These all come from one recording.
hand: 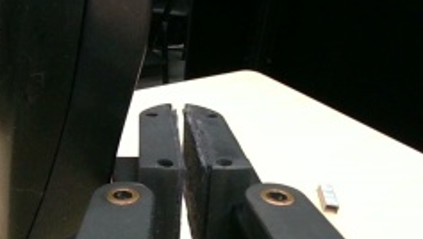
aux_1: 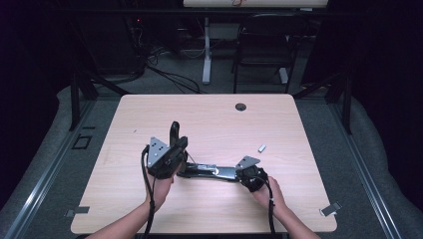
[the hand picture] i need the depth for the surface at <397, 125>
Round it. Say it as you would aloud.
Forty-two inches
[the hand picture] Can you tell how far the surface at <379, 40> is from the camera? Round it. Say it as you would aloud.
Forty-three inches
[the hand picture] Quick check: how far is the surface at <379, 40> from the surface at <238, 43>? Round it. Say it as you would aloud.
Twenty inches
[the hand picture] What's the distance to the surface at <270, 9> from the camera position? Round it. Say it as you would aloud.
Fifty-three inches
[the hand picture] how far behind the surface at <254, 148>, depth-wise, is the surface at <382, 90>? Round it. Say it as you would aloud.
Twenty-four inches
